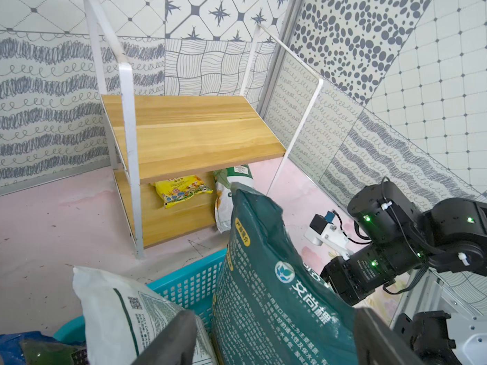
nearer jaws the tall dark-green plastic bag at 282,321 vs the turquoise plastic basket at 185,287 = The tall dark-green plastic bag
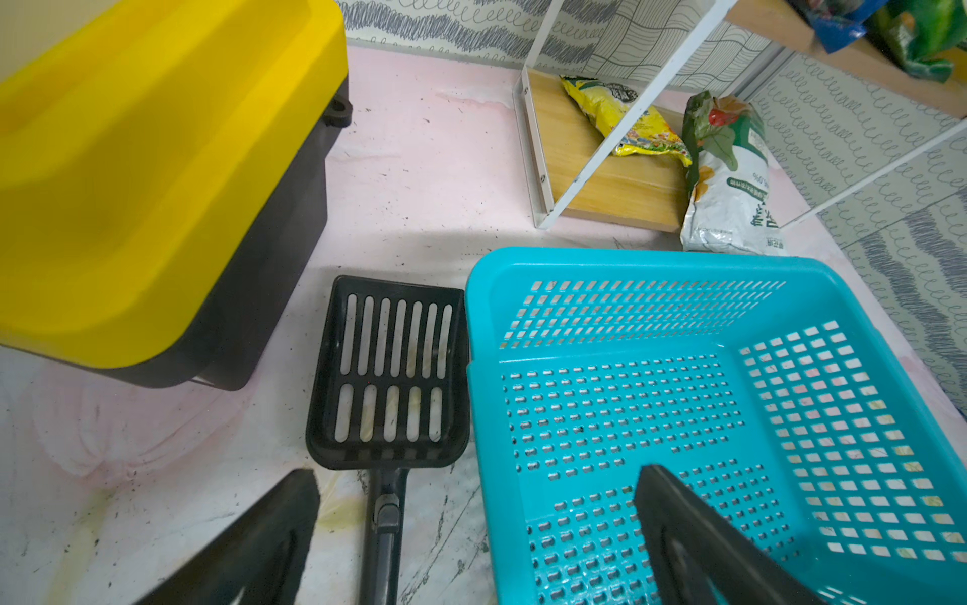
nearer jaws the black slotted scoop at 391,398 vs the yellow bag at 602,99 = The black slotted scoop
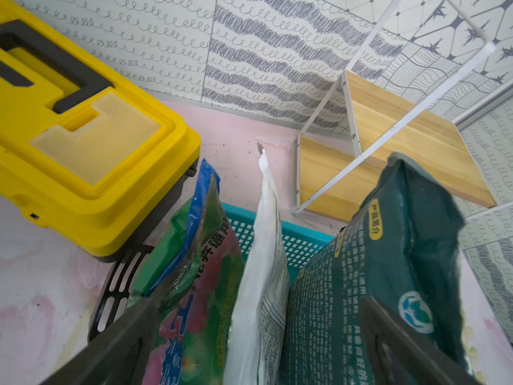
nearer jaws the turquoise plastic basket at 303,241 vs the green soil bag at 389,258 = The green soil bag
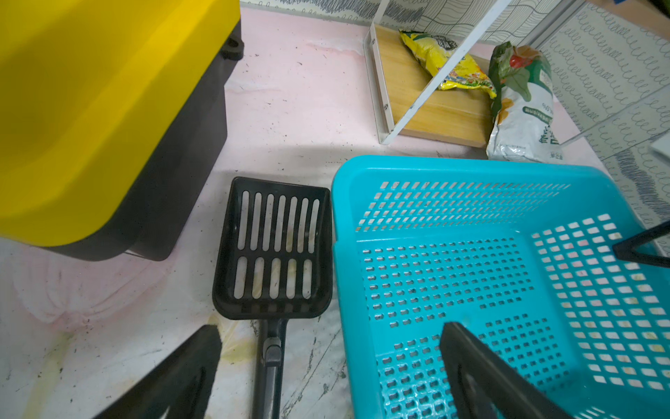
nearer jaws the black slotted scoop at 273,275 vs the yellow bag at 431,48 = The black slotted scoop
